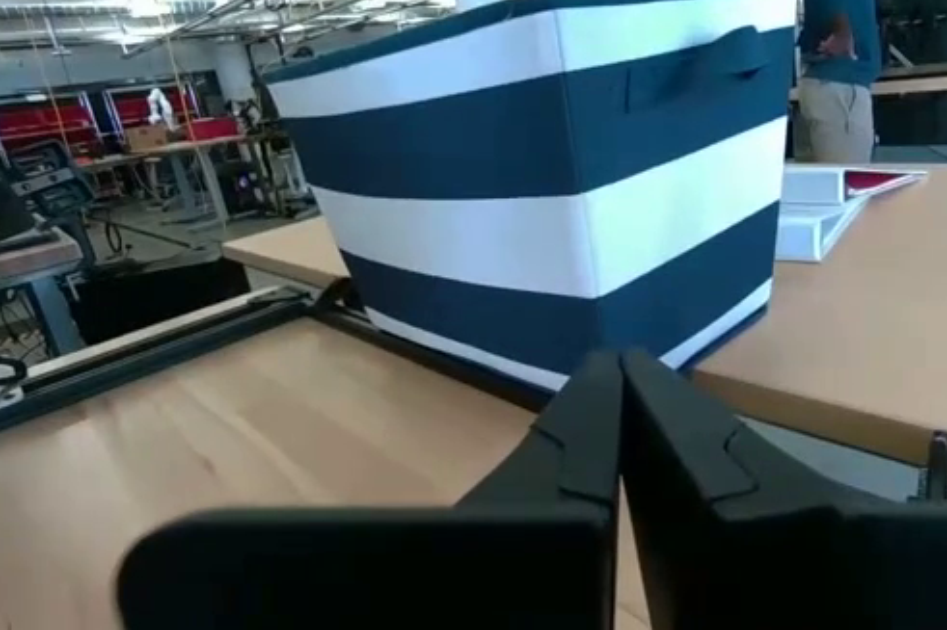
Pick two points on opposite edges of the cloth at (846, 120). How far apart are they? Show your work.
Actual size ≈ 25.7 cm
Endpoints: (803, 120), (872, 120)
Size in pixels = 872 − 803 = 69 px
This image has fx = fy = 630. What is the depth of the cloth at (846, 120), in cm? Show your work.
Depth = focal length × actual size / size in pixels = 630 × 25.7 / 69 = 234.7 cm
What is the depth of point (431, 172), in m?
0.419
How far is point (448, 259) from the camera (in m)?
0.462
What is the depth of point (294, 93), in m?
0.494
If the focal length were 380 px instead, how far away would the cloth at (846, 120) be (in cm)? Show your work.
Depth = focal length × actual size / size in pixels = 380 × 25.7 / 69 = 141.5 cm
